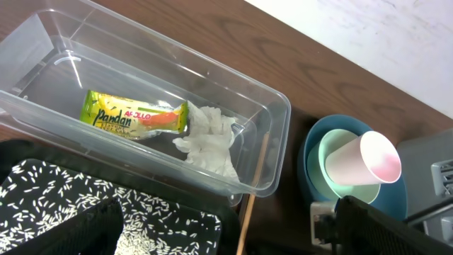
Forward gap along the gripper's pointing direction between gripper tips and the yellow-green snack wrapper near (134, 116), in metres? roughly 0.209 m
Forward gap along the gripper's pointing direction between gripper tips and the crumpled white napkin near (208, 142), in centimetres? roughly 18.5 cm
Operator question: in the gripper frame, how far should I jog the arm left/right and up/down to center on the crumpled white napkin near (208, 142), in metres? left by 0.025 m; down by 0.073 m
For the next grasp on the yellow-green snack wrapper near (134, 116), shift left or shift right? left
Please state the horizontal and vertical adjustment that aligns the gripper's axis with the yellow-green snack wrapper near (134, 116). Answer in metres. left by 0.124 m; down by 0.048 m
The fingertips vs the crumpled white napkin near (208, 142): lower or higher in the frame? lower
